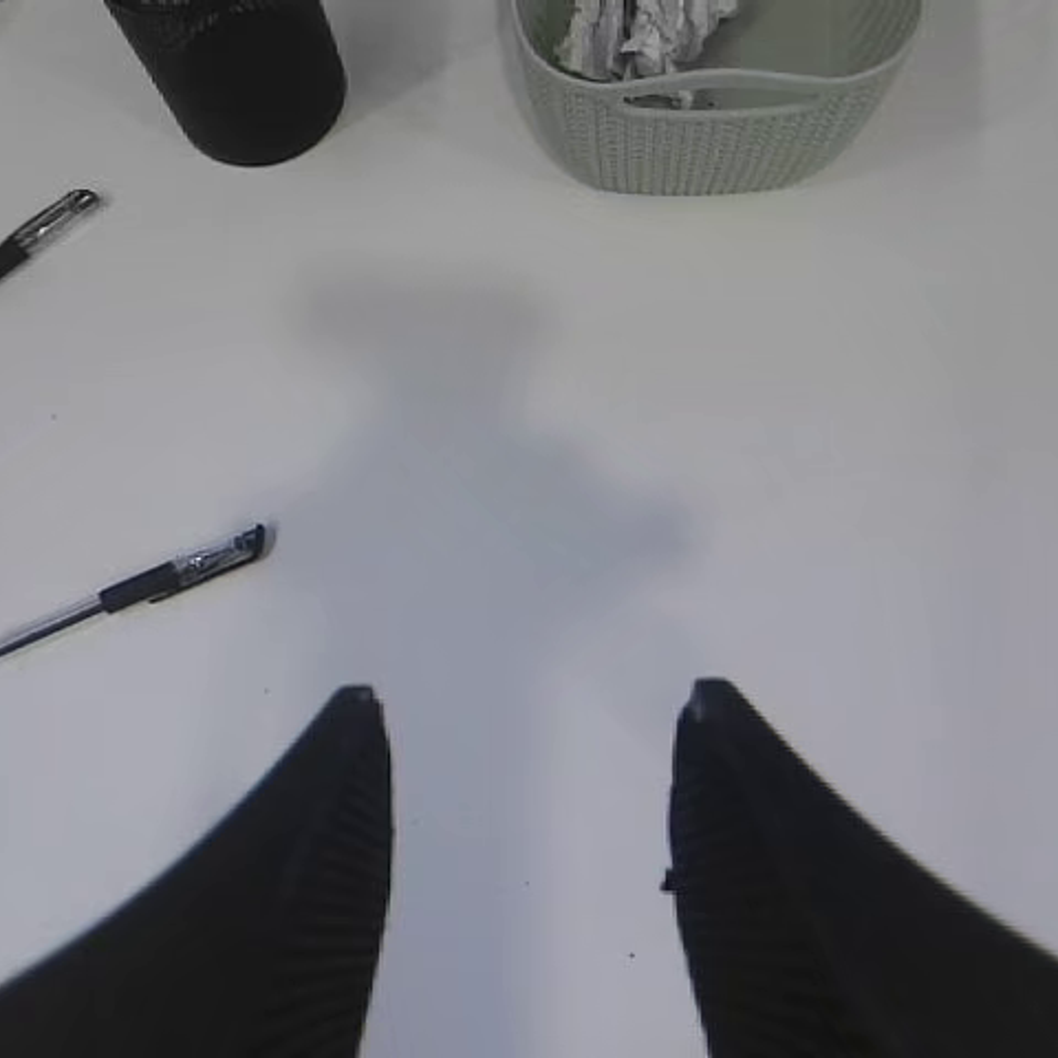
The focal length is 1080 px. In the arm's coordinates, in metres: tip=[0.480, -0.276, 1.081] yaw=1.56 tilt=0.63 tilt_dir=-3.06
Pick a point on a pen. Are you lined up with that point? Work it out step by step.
Pen: at (208, 563)
Where the gripper would land if it went straight down: (563, 705)
Offset right in the image: about -0.140 m
Offset up in the image: about 0.057 m
Image right, in the arm's axes = (cos(yaw), sin(yaw)) = (cos(1.56), sin(1.56)) = (0.011, 1.000)
Image up, in the arm's axes = (-sin(yaw), cos(yaw)) = (-1.000, 0.011)
Move = offset right * image right + offset up * image up = -0.140 * (0.011, 1.000) + 0.057 * (-1.000, 0.011) = (-0.059, -0.139) m
Goal = tip + move = (0.480, -0.276) + (-0.059, -0.139) = (0.421, -0.415) m
Length of the move = sqrt((-0.059)^2 + (-0.139)^2) = 0.151 m
Lined up (within 0.02 m)? 0.151 >= 0.02, so no
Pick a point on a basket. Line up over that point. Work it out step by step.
Basket: at (776, 131)
Where the gripper would land if it went straight down: (563, 705)
Offset right in the image: about 0.085 m
Offset up in the image: about 0.210 m
Image right, in the arm's axes = (cos(yaw), sin(yaw)) = (cos(1.56), sin(1.56)) = (0.011, 1.000)
Image up, in the arm's axes = (-sin(yaw), cos(yaw)) = (-1.000, 0.011)
Move = offset right * image right + offset up * image up = 0.085 * (0.011, 1.000) + 0.210 * (-1.000, 0.011) = (-0.209, 0.087) m
Goal = tip + move = (0.480, -0.276) + (-0.209, 0.087) = (0.271, -0.189) m
Length of the move = sqrt((-0.209)^2 + 0.087^2) = 0.226 m
Lined up to begin with (within 0.02 m)? 0.226 >= 0.02, so no
